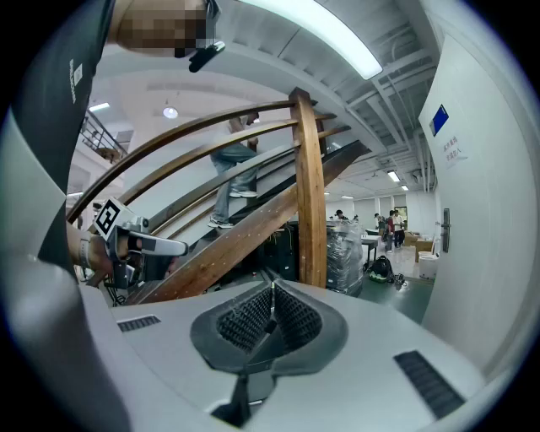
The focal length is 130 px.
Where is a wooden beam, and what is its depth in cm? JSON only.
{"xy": [312, 206], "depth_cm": 87.2}
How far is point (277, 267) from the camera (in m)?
1.42
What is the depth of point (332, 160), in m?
1.26
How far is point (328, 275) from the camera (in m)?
1.35
